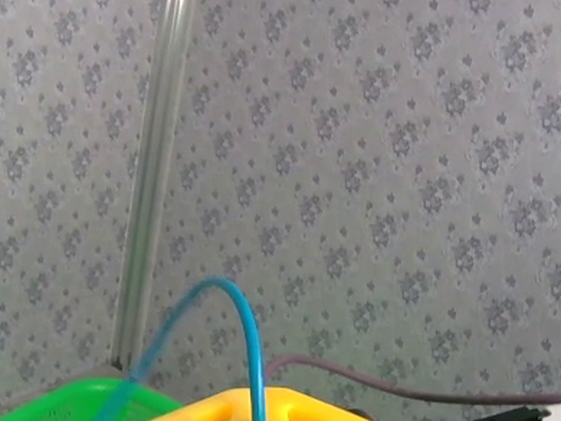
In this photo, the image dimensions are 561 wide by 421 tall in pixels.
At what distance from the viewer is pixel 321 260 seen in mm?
846

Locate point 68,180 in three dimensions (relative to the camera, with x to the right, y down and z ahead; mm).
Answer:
(-323, -46, 842)

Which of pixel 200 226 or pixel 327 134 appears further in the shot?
pixel 200 226

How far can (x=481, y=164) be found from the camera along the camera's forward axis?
729 mm

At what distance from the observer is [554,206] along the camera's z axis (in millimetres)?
692

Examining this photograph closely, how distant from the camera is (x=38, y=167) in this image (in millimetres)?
789

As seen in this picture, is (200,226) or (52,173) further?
(200,226)

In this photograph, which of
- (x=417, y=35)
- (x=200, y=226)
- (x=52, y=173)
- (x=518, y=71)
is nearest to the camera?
(x=518, y=71)

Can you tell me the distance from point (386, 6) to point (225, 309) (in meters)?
0.528

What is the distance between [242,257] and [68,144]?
0.322 meters

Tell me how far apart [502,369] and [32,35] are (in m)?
0.752

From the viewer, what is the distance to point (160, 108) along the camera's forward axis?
944mm

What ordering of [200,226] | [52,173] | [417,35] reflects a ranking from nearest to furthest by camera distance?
[417,35] → [52,173] → [200,226]

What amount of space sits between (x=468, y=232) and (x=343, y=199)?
178mm

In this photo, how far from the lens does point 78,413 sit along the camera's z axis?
2.348 ft

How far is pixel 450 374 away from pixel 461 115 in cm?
34.2

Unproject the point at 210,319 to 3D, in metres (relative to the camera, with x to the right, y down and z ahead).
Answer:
(-0.119, 0.185, 0.954)

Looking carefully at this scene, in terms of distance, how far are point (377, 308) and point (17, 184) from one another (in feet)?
1.753

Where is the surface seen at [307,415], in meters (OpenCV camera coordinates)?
(0.004, 0.029, 0.081)

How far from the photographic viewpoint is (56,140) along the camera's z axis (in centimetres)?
80.5

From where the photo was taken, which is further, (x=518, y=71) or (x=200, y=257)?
(x=200, y=257)

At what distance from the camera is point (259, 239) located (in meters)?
0.896

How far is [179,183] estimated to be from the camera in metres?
0.964
